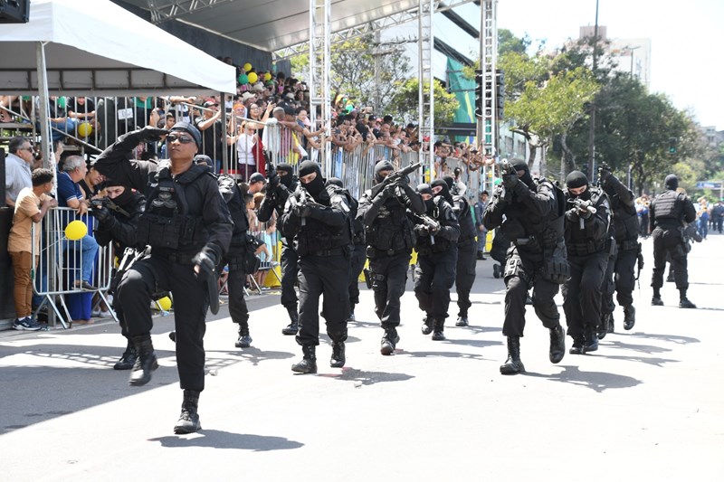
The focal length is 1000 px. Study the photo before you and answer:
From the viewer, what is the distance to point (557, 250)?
8664 millimetres

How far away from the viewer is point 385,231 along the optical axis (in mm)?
10023

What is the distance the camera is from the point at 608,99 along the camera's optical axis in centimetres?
6588

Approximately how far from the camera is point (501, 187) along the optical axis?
343 inches

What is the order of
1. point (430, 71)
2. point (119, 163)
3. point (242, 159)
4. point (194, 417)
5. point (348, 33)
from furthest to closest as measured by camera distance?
point (348, 33)
point (430, 71)
point (242, 159)
point (119, 163)
point (194, 417)

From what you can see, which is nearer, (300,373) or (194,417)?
(194,417)

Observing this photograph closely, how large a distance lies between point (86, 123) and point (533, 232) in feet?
25.4

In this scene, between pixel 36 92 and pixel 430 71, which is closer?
pixel 36 92

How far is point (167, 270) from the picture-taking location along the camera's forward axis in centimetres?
627

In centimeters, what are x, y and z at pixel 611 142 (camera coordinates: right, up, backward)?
(1642, 650, -6569)

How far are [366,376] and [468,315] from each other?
17.0 ft

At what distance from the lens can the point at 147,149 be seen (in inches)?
536

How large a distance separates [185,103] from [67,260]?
424 centimetres

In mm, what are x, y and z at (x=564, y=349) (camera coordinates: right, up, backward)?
(1813, -973, -8938)

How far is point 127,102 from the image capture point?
1472 cm

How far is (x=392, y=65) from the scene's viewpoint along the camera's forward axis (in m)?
42.6

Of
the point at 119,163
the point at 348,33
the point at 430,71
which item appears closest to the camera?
the point at 119,163

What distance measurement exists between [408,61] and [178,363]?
127ft

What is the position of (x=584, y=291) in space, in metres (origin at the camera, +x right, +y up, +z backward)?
(2.15, -0.49, -9.66)

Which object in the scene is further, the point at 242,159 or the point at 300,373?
the point at 242,159

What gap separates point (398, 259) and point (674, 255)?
264 inches

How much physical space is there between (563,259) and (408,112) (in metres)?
35.5

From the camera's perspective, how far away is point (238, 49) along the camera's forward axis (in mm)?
29922
